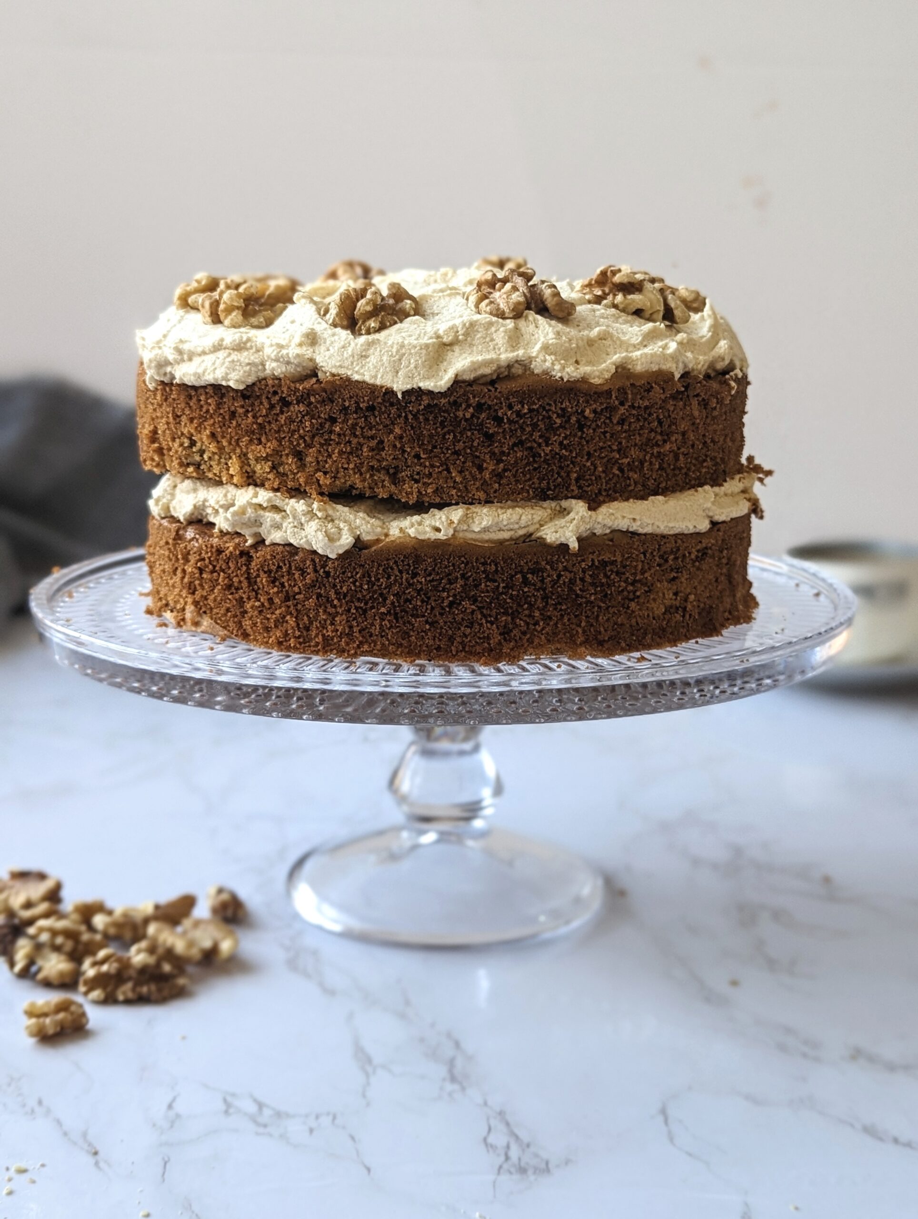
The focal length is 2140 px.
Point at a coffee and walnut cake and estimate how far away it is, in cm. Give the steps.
Pixel: (445, 462)
Endpoints: (143, 453), (757, 472)
Size in pixels = √((757 − 143)² + (472 − 453)²) = 614 px
Actual size ≈ 19.7 cm
Distance from the camera = focal length × actual size / size in pixels = 2140 × 19.7 / 614 = 68.7 cm
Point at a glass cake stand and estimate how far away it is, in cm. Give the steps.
Pixel: (446, 739)
Endpoints: (56, 654), (824, 666)
Size in pixels = √((824 − 56)² + (666 − 654)²) = 768 px
Actual size ≈ 26.4 cm
Distance from the camera = focal length × actual size / size in pixels = 2140 × 26.4 / 768 = 73.6 cm
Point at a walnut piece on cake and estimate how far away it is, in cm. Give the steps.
Pixel: (642, 295)
Endpoints: (581, 281), (703, 308)
Size in pixels = √((703 − 581)² + (308 − 281)²) = 125 px
Actual size ≈ 4.1 cm
Distance from the camera = focal length × actual size / size in pixels = 2140 × 4.1 / 125 = 70.2 cm
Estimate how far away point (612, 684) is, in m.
0.650
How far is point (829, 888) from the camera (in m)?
0.776
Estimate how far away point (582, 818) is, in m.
0.849
